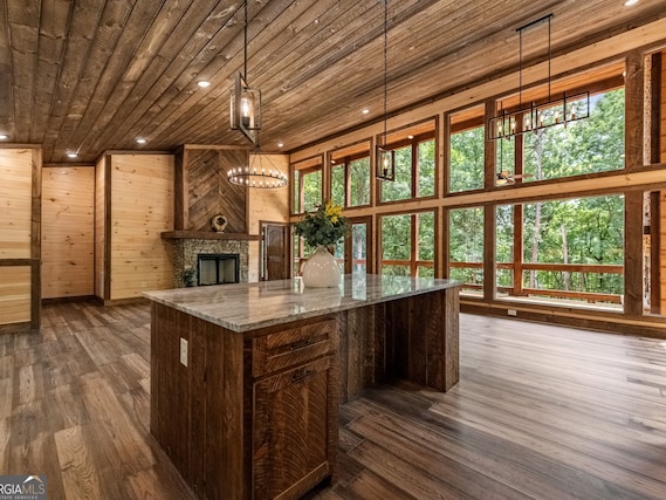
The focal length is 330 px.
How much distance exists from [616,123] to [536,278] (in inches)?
118

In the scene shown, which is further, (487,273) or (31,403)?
(487,273)

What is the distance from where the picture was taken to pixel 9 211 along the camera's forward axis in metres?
4.84

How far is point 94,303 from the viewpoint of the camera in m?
7.44

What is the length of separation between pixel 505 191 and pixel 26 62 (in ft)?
20.7

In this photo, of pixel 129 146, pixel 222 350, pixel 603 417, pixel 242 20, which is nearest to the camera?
pixel 222 350

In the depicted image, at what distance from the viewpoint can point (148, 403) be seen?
2578mm

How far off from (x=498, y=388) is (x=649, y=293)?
4172mm

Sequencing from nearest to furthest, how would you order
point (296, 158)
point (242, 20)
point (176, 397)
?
point (176, 397), point (242, 20), point (296, 158)

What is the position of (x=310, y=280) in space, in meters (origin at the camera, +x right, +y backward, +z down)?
(-0.15, -2.39, 0.22)

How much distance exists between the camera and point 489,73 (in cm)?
533

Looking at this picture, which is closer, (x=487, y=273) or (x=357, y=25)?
(x=357, y=25)

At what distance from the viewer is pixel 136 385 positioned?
2907mm

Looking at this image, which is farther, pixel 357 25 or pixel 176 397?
pixel 357 25

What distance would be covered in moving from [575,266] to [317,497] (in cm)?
610

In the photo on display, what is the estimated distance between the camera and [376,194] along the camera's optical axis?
757 centimetres

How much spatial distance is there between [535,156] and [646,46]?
97.5 inches

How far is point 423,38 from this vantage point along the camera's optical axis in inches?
152

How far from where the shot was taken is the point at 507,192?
543 cm

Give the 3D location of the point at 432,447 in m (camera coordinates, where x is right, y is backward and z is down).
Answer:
(0.59, -1.93, 1.16)

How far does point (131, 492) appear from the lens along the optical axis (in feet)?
5.39

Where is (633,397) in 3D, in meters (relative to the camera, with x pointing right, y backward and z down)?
(2.35, -2.48, 1.15)

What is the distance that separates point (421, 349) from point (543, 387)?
3.44ft
